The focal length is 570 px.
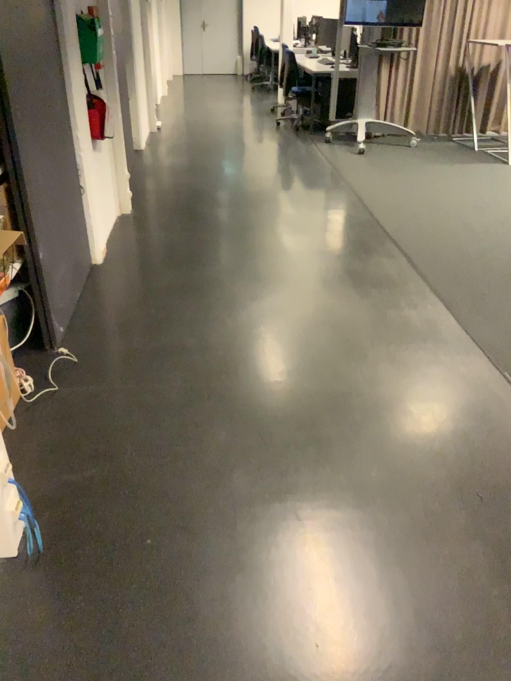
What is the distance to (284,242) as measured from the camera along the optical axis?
3.98 meters

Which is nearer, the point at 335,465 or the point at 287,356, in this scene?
the point at 335,465

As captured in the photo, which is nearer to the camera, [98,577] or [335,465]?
[98,577]

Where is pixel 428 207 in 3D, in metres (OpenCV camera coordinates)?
(1.43, -1.04, 4.69)

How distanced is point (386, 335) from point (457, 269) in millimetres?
1049

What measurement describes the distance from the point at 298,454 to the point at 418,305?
56.0 inches

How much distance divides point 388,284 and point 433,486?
5.46 ft

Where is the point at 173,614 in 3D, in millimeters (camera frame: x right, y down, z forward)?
(-220, 760, 1535)

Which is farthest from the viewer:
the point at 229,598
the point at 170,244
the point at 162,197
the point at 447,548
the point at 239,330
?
the point at 162,197

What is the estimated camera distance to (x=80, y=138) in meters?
3.26

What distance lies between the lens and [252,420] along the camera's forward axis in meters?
2.27

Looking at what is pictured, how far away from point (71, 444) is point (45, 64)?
1772 mm

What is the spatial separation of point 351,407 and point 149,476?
869 millimetres

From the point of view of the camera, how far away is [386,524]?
1.81m

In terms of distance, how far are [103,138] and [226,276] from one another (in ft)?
4.48

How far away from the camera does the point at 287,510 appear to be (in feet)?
6.09

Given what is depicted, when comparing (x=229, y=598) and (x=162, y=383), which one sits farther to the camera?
(x=162, y=383)

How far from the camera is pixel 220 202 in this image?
4.79 m

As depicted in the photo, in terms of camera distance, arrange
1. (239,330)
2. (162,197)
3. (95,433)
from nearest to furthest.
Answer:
(95,433) < (239,330) < (162,197)

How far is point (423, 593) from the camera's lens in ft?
5.25

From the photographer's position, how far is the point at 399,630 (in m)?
1.51

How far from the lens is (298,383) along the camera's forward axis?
249 cm

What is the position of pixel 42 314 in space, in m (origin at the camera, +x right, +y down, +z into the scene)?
(-0.92, -0.08, 2.47)
